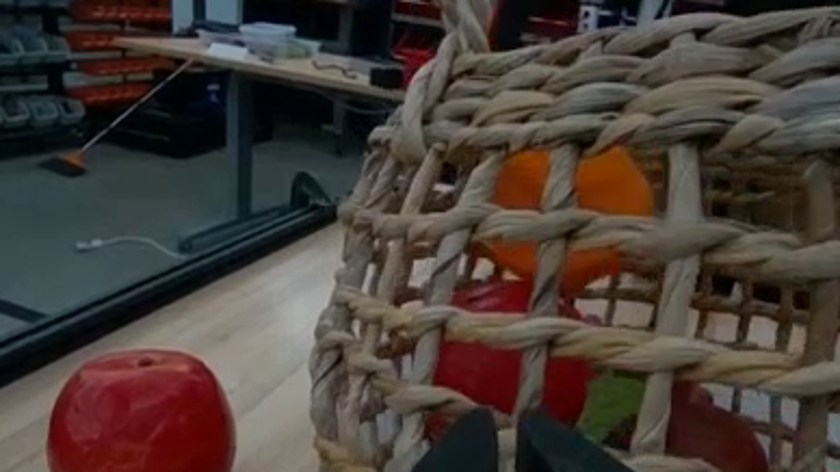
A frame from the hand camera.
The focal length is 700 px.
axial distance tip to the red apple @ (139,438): 17.0cm
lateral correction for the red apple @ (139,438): left
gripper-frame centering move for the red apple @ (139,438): 14.6cm to the left, then 9.5cm down
